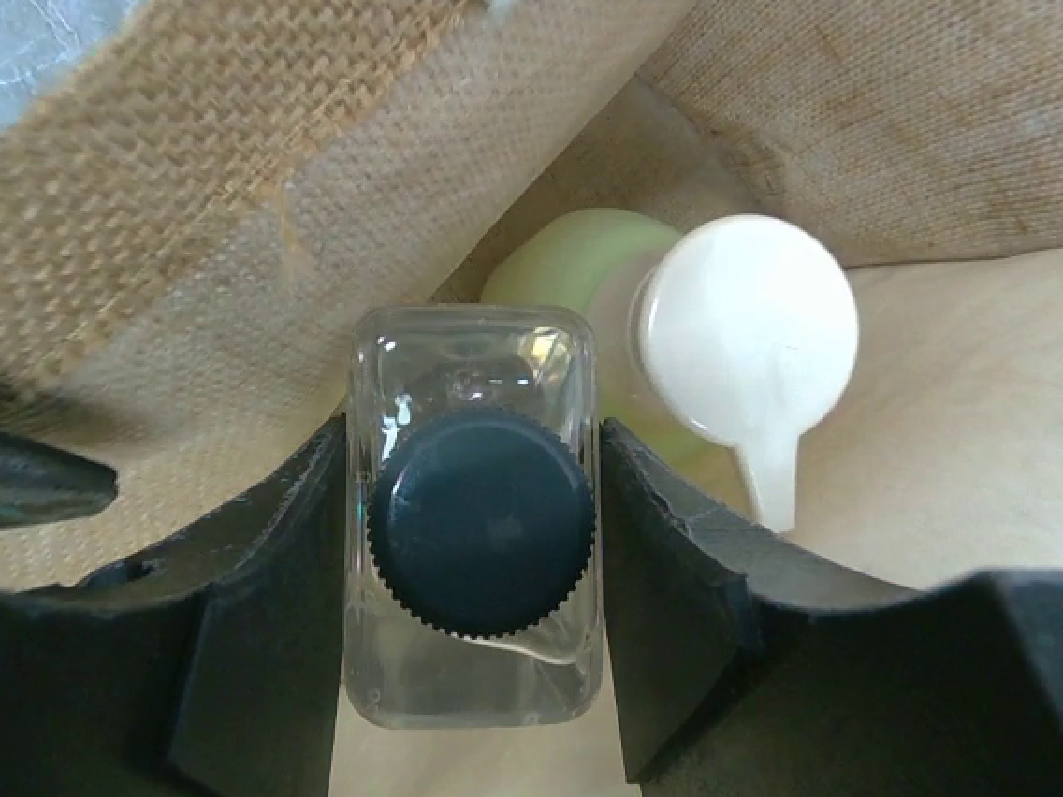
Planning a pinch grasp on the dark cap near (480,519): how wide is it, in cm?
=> 3.6cm
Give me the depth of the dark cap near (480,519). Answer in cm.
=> 11.6cm
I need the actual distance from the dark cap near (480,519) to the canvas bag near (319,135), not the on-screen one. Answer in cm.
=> 6.2cm
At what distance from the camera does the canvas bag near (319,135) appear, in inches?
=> 3.8in
